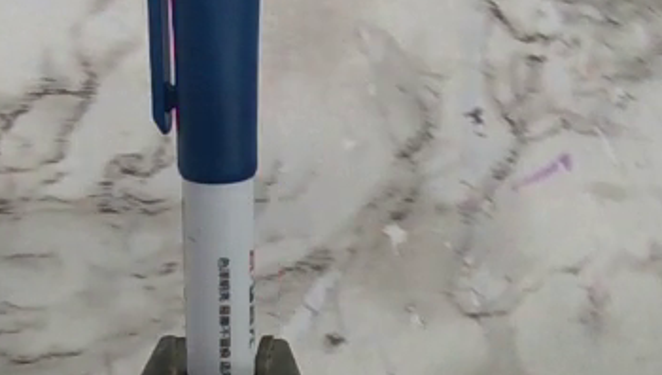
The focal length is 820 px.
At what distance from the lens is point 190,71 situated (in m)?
0.10

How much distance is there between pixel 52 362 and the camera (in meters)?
0.20

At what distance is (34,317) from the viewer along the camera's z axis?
0.20 meters

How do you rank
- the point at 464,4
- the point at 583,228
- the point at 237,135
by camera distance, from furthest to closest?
the point at 583,228
the point at 464,4
the point at 237,135

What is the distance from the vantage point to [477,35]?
0.864 ft

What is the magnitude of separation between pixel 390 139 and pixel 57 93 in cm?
9.8

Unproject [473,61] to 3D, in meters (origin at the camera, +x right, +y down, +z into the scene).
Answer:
(0.044, -0.039, 0.263)

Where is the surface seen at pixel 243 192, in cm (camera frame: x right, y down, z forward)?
(-1.2, 0.1, 11.0)

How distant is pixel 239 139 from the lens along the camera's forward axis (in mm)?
107

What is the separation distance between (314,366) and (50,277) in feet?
0.27

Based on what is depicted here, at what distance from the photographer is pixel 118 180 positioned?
20.8 centimetres

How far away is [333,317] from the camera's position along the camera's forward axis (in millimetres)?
240

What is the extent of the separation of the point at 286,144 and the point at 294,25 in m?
0.03

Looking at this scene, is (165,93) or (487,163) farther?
(487,163)

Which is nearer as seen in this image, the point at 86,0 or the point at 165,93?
the point at 165,93

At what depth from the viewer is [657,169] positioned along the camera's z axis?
304 millimetres

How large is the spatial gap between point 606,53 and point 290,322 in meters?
0.15

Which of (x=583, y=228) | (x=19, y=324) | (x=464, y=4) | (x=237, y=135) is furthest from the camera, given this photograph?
(x=583, y=228)

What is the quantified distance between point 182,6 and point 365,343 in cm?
16.1

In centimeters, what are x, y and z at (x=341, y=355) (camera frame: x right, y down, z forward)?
(0.3, 5.0, 24.1)

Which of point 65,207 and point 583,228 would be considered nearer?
point 65,207

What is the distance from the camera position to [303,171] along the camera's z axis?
0.23m

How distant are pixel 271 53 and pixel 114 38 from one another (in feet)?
0.14
